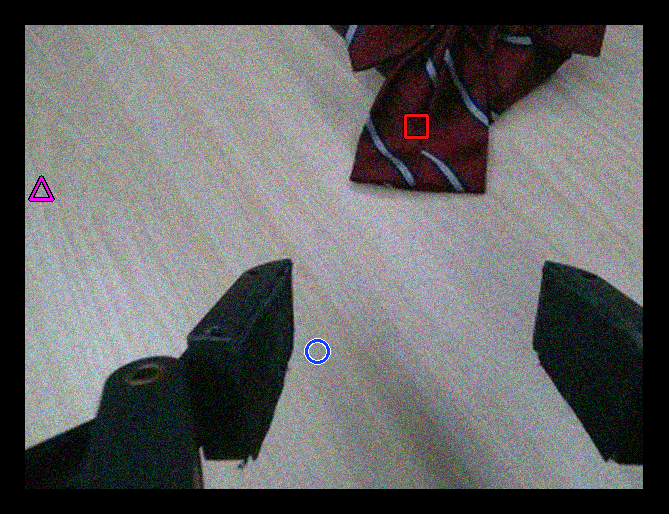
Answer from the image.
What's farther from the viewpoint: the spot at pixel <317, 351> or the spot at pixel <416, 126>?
spot at pixel <416, 126>

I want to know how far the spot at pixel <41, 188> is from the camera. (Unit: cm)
21.4

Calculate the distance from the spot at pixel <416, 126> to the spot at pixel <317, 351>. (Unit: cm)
11.5

